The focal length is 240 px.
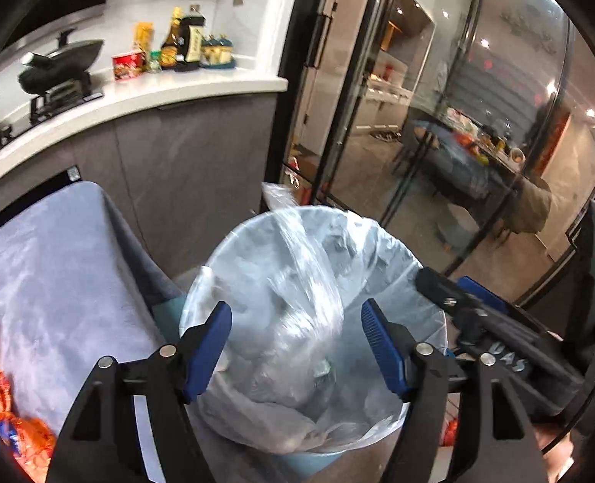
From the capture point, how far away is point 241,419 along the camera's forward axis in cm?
11.6

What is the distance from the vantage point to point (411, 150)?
53.3cm

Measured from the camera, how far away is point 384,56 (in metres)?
0.452

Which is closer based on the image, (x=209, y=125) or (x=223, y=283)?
(x=223, y=283)

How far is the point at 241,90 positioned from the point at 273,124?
8.65 inches

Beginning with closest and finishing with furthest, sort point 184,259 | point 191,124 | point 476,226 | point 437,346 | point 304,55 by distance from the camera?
point 437,346, point 476,226, point 191,124, point 304,55, point 184,259

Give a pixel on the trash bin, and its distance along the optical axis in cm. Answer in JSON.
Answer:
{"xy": [218, 260], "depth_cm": 19.9}

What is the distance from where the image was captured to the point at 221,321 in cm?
10.1

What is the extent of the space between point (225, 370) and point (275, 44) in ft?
2.766

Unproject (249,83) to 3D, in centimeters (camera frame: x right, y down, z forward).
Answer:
(-13.5, -45.1, 55.3)

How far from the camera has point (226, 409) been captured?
0.120 meters

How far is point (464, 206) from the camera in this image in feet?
1.564

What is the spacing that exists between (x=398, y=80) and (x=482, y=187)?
1.124ft

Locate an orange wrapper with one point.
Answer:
(12, 424)

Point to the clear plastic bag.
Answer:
(302, 283)

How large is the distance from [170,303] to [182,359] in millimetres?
457

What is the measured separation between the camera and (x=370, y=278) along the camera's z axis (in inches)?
11.91

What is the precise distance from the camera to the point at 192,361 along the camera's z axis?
0.223ft

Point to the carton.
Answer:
(322, 371)

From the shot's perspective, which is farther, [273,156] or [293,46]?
[273,156]

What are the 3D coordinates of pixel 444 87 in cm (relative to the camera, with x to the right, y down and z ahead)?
(34.9, -36.5, 38.7)
